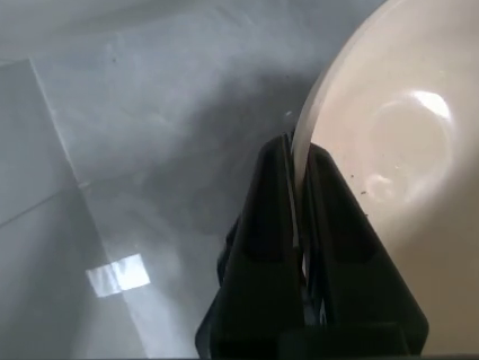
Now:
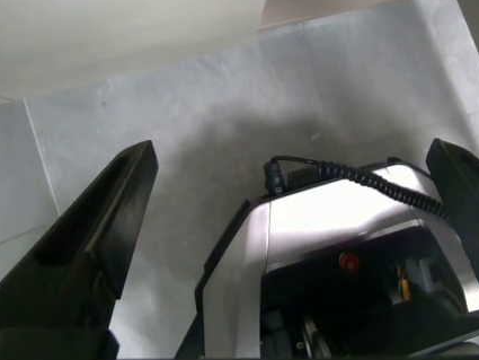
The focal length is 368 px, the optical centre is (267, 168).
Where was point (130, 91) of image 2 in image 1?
[141, 45]
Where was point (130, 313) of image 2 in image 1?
[155, 275]
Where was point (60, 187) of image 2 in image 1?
[75, 152]
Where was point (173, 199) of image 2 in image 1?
[193, 162]
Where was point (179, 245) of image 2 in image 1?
[202, 209]
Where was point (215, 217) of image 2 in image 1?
[238, 180]
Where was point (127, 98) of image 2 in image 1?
[139, 53]
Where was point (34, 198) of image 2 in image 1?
[49, 164]
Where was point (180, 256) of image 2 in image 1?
[203, 221]
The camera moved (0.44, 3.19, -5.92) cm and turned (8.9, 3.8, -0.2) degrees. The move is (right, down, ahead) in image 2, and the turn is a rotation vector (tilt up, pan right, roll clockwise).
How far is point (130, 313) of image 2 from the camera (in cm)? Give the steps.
In image 1: (155, 275)
Lens distortion: small
Without the rotation = (155, 275) rotated by (-8.9, -3.8, 0.2) degrees = (119, 343)
Shift in y = 343 − 313 = 30 px
Pixels from centre = 343 − 168 = 175 px
Depth = (focal length × move down − pixels from centre × move ahead) ÷ shift = (368 × 3.19 − 175 × (-5.92)) ÷ 30 = (1173.92 − (-1036)) ÷ 30 = 2209.92 ÷ 30 = 73.7 cm
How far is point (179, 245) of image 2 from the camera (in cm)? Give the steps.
In image 1: (202, 209)
Lens distortion: small
Without the rotation = (202, 209) rotated by (-8.9, -3.8, 0.2) degrees = (174, 269)
Shift in y = 269 − 245 = 24 px
Pixels from centre = 269 − 168 = 101 px
Depth = (focal length × move down − pixels from centre × move ahead) ÷ shift = (368 × 3.19 − 101 × (-5.92)) ÷ 24 = (1173.92 − (-597.92)) ÷ 24 = 1771.84 ÷ 24 = 73.8 cm
